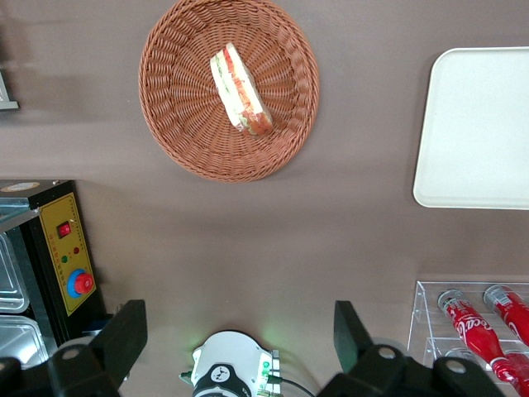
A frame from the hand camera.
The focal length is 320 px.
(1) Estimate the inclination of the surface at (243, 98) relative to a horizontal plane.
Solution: 39°.
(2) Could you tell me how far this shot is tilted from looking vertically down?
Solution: 20°.
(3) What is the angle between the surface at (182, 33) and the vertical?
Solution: 42°.
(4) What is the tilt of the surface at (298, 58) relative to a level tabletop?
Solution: 63°.
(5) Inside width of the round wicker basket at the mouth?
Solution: 27.3 centimeters.
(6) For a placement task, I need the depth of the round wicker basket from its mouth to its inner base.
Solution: 4.4 centimeters.
